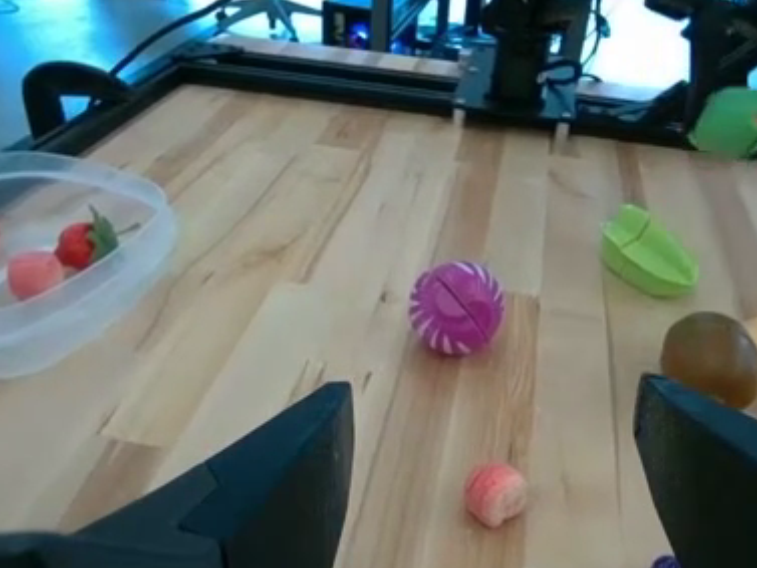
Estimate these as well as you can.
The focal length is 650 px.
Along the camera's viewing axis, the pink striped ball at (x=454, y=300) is 14.5 inches out.
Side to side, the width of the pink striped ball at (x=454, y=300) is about 2.1 inches.
